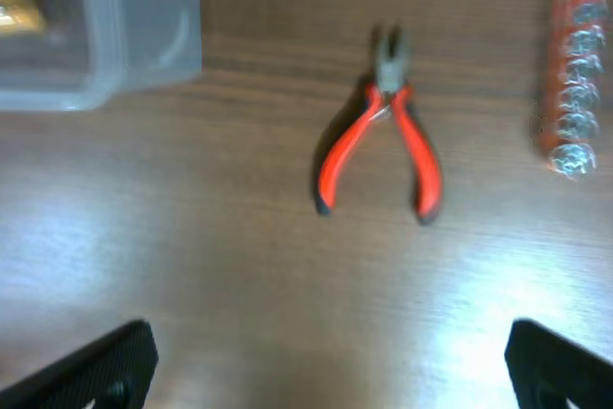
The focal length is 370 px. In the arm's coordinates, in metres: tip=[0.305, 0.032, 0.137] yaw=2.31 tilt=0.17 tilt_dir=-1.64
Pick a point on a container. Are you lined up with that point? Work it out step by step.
Container: at (118, 46)
Where the gripper would land: (354, 189)
Gap right in the picture: about -0.084 m
Gap up in the picture: about 0.076 m
Picture right, in the arm's axes = (cos(yaw), sin(yaw)) = (cos(2.31), sin(2.31)) = (-0.674, 0.739)
Picture up, in the arm's axes = (-sin(yaw), cos(yaw)) = (-0.739, -0.674)
Move = gap right * picture right + gap up * picture up = -0.084 * (-0.674, 0.739) + 0.076 * (-0.739, -0.674) = (0.000, -0.113) m
Goal = tip + move = (0.305, 0.032) + (0.000, -0.113) = (0.305, -0.081) m
Length of the move = sqrt(0.000^2 + (-0.113)^2) = 0.113 m
Lined up (within 0.02 m)? 0.113 >= 0.02, so no
